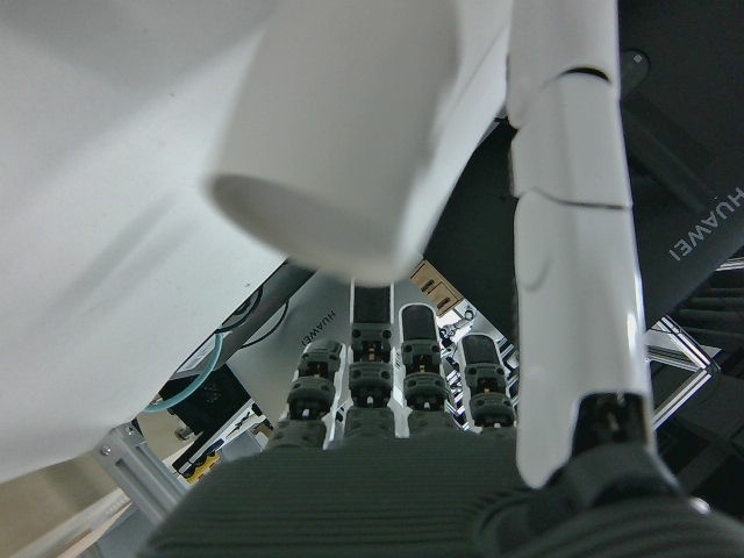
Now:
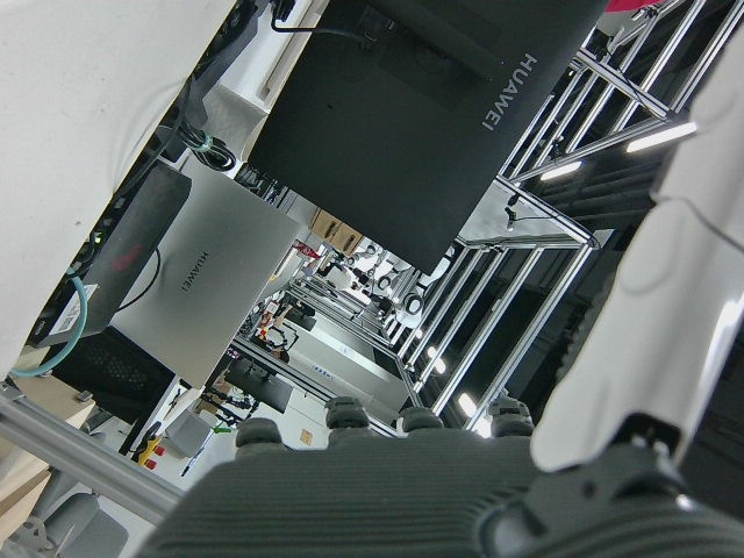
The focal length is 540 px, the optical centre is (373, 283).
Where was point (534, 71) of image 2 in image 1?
[741, 208]
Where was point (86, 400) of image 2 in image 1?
[187, 438]
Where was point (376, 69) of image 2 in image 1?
hidden
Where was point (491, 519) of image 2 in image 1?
on the gripper
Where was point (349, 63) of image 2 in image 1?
hidden
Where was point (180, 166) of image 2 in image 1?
hidden
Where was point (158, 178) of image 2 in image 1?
hidden
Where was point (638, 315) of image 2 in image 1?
moved
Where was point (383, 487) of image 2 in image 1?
on the gripper
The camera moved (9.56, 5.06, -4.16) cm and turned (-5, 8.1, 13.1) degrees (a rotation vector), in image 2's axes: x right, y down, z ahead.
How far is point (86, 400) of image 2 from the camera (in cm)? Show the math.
In image 1: (187, 438)
Lens distortion: small
Corrected for the turn = (187, 438) rotated by (5, -8.1, -13.1) degrees = (140, 443)
Shift in x = 140 - 86 = 54 px
Pixels from centre = 140 - 373 = -233 px
Depth = (focal length * move right - pixels from centre * move ahead) / shift = (540 * 9.56 - (-233) * (-4.16)) / 54 = (5162.4 - 969.28) / 54 = 4193.12 / 54 = 77.7 cm
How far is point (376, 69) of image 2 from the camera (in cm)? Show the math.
In image 1: hidden, so can't triangulate
Estimated depth: about 74.8 cm
